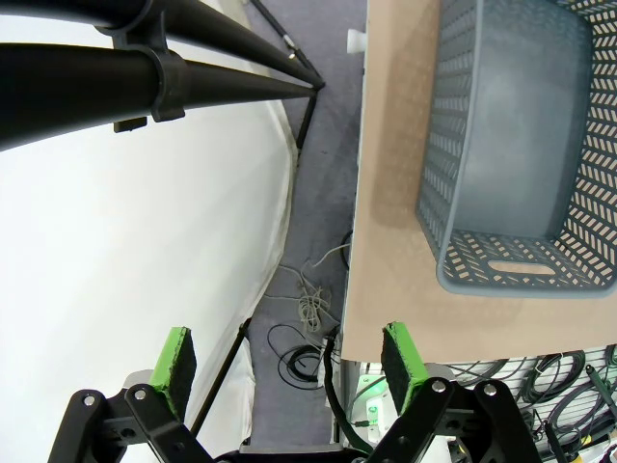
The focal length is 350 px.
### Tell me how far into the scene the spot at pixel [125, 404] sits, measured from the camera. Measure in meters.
0.089 m

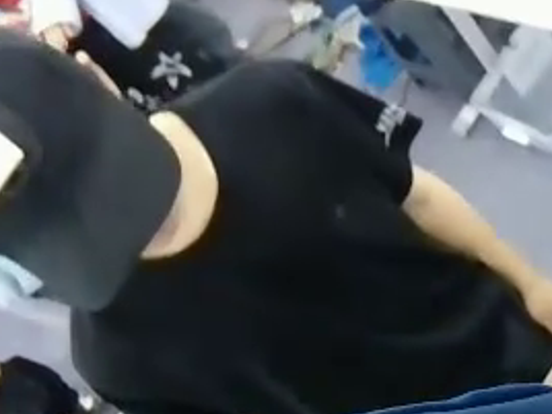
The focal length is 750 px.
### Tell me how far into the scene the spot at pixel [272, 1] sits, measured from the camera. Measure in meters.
3.388 m

